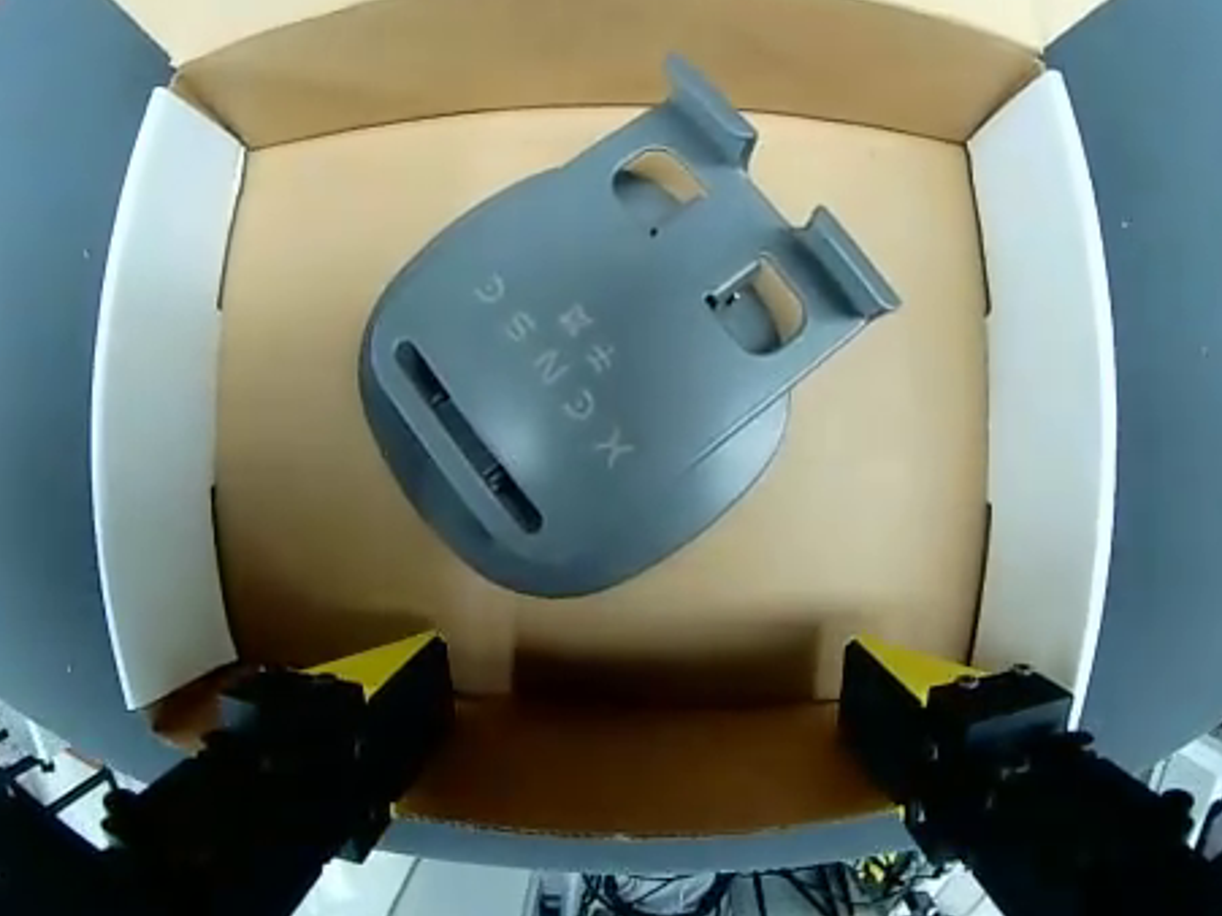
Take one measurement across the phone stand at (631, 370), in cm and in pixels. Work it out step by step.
Actual size ≈ 7.0 cm
Edge pixels: (479, 203), (742, 492)
Size in pixels = √((742 − 479)² + (492 − 203)²) = 391 px
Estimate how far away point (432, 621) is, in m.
0.112
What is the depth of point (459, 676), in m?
0.113
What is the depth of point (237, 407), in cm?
11.0
